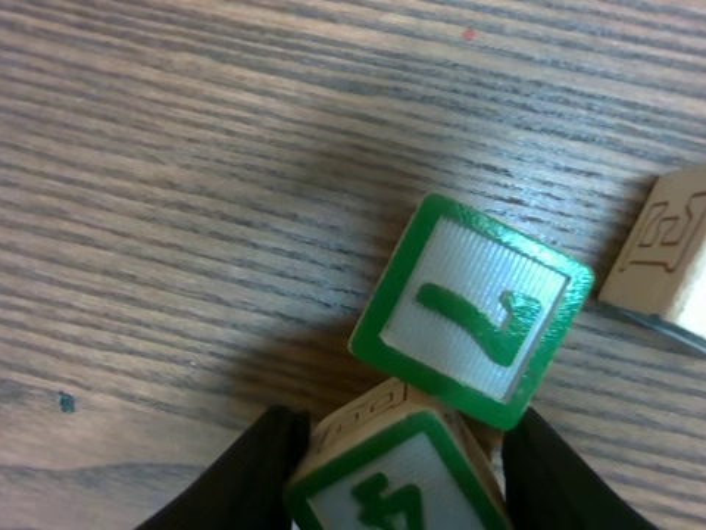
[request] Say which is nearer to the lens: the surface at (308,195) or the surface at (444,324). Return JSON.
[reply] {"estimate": "surface at (444,324)"}
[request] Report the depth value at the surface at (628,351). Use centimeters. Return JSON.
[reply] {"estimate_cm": 10.0}
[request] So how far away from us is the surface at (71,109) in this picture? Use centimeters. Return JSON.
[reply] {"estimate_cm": 11.4}
